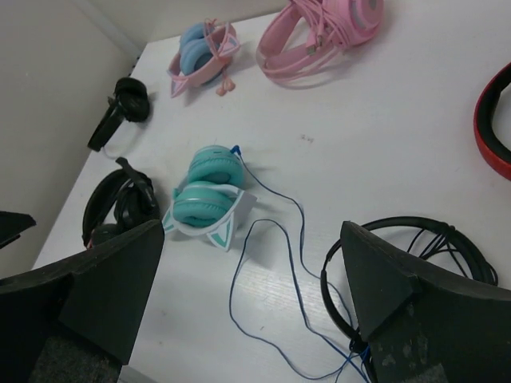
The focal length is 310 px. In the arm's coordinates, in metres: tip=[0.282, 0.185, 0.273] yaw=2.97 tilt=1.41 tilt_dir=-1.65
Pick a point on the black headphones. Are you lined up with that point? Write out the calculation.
Black headphones: pixel (407, 239)
Going straight down, the gripper lands at: (364, 307)
Error right in the picture ≈ 0.059 m
Error up in the picture ≈ 0.068 m
Picture right, in the arm's axes = (cos(yaw), sin(yaw)) = (cos(2.97), sin(2.97)) = (-0.985, 0.171)
Picture up, in the arm's axes = (-sin(yaw), cos(yaw)) = (-0.171, -0.985)
Move = error right · picture right + error up · picture up = 0.059 · (-0.985, 0.171) + 0.068 · (-0.171, -0.985) = (-0.070, -0.057) m
Target = tip + move = (0.282, 0.185) + (-0.070, -0.057) = (0.212, 0.128) m
Length of the move = √((-0.070)² + (-0.057)²) = 0.090 m
Lined up (within 0.02 m)? 0.090 ≥ 0.02, so no
